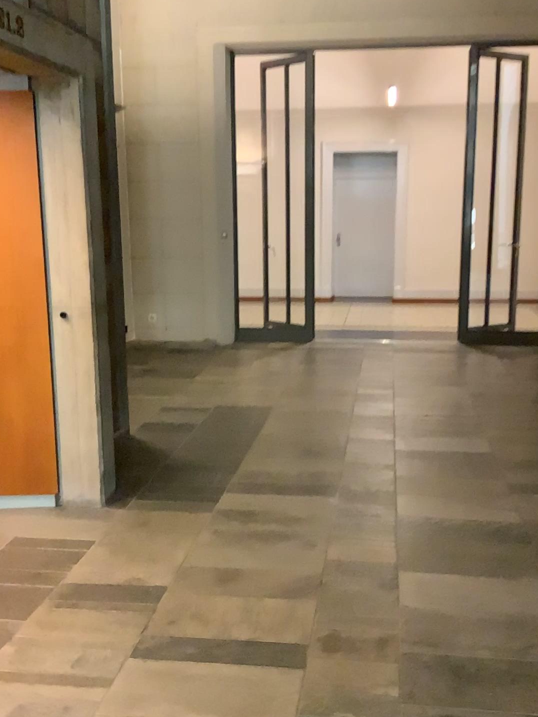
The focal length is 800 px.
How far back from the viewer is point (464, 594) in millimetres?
3031

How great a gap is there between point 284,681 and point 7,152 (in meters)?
2.66

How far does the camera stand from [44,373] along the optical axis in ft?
13.0

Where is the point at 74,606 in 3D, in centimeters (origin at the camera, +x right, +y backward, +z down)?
(-73, -302, 93)

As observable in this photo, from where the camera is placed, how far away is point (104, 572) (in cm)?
330

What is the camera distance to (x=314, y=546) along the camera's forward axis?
3514mm

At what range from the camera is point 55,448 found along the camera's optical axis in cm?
404

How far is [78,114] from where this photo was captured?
3722 mm

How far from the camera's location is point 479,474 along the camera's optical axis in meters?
4.33

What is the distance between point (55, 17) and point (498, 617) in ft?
11.3

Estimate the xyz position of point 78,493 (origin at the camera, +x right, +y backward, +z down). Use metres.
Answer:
(-0.96, -4.05, 0.68)

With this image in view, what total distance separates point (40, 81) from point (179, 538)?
2.17 meters

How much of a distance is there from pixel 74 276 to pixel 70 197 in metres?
0.37

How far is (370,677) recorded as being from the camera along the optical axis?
2520mm

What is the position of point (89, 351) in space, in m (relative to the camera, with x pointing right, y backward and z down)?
(-0.88, -3.94, -0.04)

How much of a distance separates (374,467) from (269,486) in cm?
64

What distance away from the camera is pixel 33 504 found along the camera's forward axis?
13.2 ft
